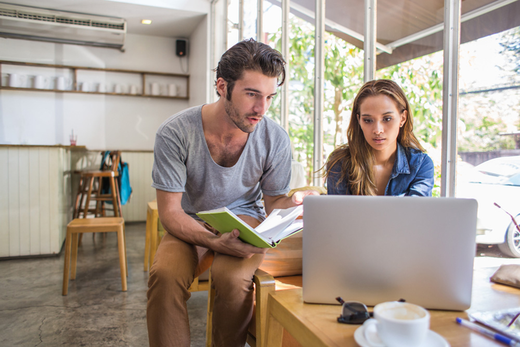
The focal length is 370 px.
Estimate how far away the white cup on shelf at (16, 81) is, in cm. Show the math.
Endpoints: (8, 80), (26, 80)
True span ≈ 22.5 cm
Span in the image = 26 - 8 = 18 px
Distance = focal length * true span / span in the image = 370 * 22.5 / 18 = 462.5 cm
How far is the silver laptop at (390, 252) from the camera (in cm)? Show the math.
Endpoints: (302, 249), (475, 254)
True span ≈ 36.3 cm
Span in the image = sqrt((475 - 302)^2 + (254 - 249)^2) = 173 px
Distance = focal length * true span / span in the image = 370 * 36.3 / 173 = 77.6 cm
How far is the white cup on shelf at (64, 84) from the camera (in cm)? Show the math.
Endpoints: (55, 83), (72, 83)
True span ≈ 23.6 cm
Span in the image = 72 - 55 = 17 px
Distance = focal length * true span / span in the image = 370 * 23.6 / 17 = 513.6 cm
